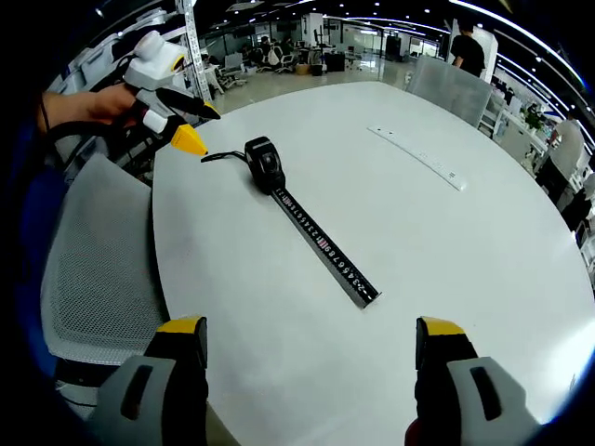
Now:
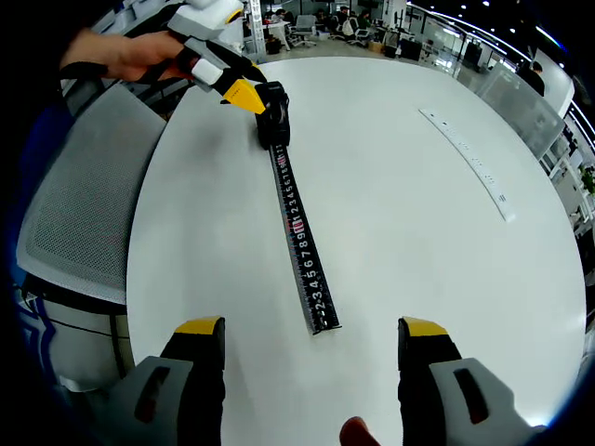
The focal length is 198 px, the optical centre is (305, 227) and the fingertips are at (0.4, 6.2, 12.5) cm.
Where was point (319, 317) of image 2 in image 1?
[364, 295]
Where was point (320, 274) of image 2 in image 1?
[352, 268]
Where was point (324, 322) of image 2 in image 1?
[368, 297]
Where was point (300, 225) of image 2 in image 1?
[324, 241]
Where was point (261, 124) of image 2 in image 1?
[257, 176]
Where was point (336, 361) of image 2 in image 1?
[386, 322]
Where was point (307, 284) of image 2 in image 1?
[346, 278]
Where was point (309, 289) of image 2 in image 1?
[349, 280]
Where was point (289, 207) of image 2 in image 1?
[310, 232]
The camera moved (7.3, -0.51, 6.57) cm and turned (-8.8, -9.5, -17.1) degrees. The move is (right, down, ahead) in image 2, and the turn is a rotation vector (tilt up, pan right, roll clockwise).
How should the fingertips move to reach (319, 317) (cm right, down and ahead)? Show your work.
In image 1: (364, 295)
Lens distortion: small
With the camera's turn undone = (364, 295) rotated by (8.8, 9.5, 17.1) degrees = (379, 285)
Disparity in x = 379 - 319 = 60 px
Pixels from centre = 379 - 305 = 74 px
Depth = (focal length * move right - pixels from centre * move ahead) / disparity = (198 * 7.3 - 74 * 6.57) / 60 = (1445.4 - 486.18) / 60 = 959.22 / 60 = 16.0 cm
Right of the camera: about 1.2 cm
Down from the camera: about 7.9 cm
Offset = (right, down, depth) - fingertips = (1.2, 7.9, 16.0) - (0.4, 6.2, 12.5) = (0.8, 1.7, 3.5) cm
Between the fingers? no
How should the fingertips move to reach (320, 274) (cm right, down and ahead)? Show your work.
In image 1: (352, 268)
Lens distortion: small
With the camera's turn undone = (352, 268) rotated by (8.8, 9.5, 17.1) degrees = (376, 256)
Disparity in x = 376 - 320 = 56 px
Pixels from centre = 376 - 305 = 71 px
Depth = (focal length * move right - pixels from centre * move ahead) / disparity = (198 * 7.3 - 71 * 6.57) / 56 = (1445.4 - 466.47) / 56 = 978.93 / 56 = 17.5 cm
Right of the camera = (x - centre x) * depth / focal length = (320 - 305) * 17.5 / 198 = 1.3 cm
Down from the camera = (y - centre y) * depth / focal length = (274 - 227) * 17.5 / 198 = 4.2 cm
Offset = (right, down, depth) - fingertips = (1.3, 4.2, 17.5) - (0.4, 6.2, 12.5) = (0.9, -2.0, 5.0) cm
Between the fingers? no
